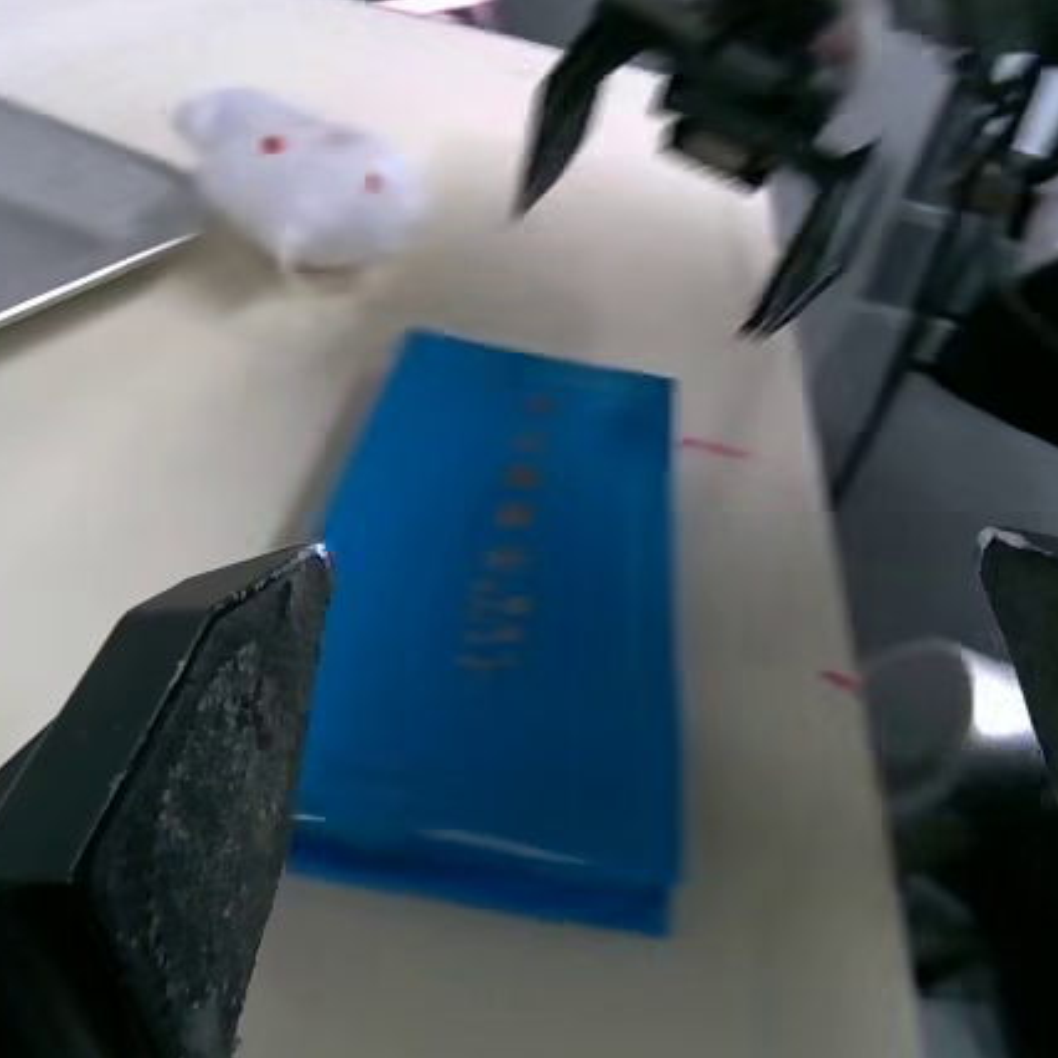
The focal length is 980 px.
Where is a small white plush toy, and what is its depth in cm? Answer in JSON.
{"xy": [319, 192], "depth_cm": 32.2}
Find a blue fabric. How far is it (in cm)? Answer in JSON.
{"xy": [495, 718], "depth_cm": 17.9}
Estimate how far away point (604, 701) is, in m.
0.19
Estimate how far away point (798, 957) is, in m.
0.18
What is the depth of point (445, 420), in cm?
25.6
